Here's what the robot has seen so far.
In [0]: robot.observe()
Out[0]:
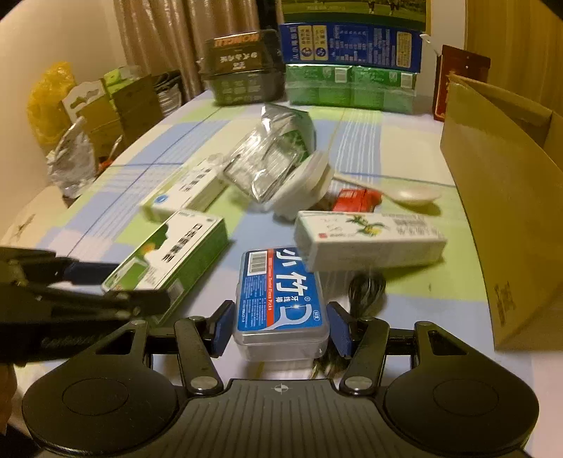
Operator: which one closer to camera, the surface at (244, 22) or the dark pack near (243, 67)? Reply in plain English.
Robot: Depth-wise, of the surface at (244, 22) and the dark pack near (243, 67), the nearer is the dark pack near (243, 67).
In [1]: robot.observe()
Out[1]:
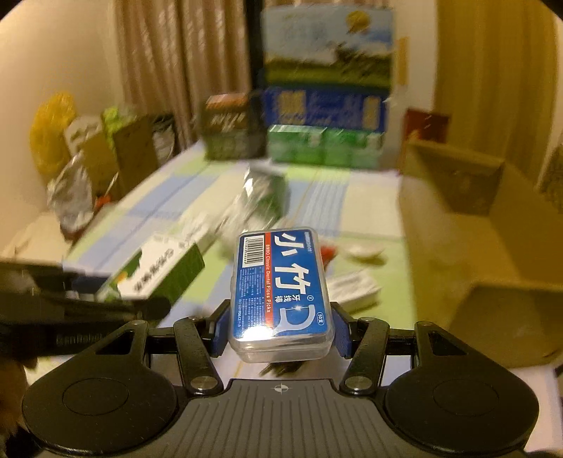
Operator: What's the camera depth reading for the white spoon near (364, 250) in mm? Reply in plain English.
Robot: From where the picture was taken, the white spoon near (364, 250) is about 346 millimetres away.
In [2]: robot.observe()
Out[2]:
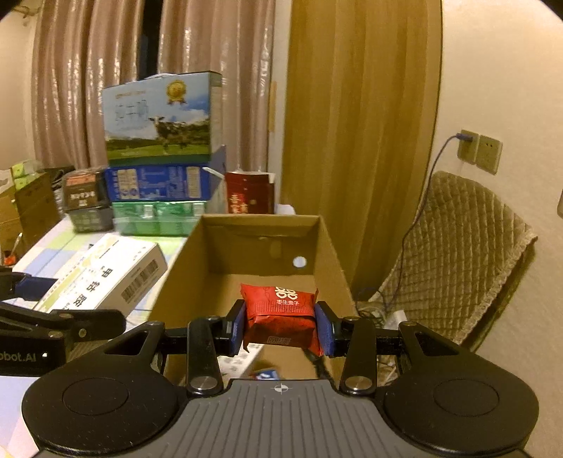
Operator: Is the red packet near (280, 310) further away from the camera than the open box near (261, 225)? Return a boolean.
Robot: false
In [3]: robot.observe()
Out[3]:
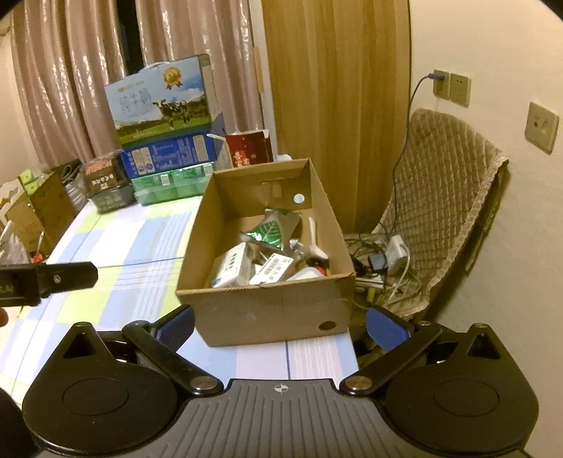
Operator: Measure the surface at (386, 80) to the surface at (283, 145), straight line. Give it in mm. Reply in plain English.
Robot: The distance from the surface at (386, 80) to the surface at (283, 145) is 428 millimetres.
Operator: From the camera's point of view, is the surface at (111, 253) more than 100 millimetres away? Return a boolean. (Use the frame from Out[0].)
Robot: true
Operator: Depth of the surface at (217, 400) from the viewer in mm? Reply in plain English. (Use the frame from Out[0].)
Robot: Looking through the camera, the surface at (217, 400) is about 51 millimetres away.
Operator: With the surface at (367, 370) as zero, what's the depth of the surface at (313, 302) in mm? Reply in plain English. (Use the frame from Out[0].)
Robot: From the camera, the surface at (313, 302) is more distant than the surface at (367, 370) by 70 millimetres.
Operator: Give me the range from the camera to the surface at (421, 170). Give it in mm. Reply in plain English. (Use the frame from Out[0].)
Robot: Along the camera's viewing axis, the surface at (421, 170) is 304 millimetres out.
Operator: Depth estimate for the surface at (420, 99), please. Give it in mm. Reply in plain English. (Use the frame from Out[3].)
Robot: The depth of the surface at (420, 99) is 701 millimetres.
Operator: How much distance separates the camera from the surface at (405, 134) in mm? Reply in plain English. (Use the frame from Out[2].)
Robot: The camera is separated from the surface at (405, 134) by 704 millimetres.
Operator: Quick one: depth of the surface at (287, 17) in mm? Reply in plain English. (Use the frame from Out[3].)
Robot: The photo places the surface at (287, 17) at a depth of 559 millimetres.
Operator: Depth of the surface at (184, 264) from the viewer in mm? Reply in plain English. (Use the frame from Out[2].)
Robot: Measured from the camera, the surface at (184, 264) is 350 millimetres away.
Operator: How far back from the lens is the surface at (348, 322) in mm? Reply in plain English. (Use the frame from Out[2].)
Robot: Along the camera's viewing axis, the surface at (348, 322) is 98 millimetres out.
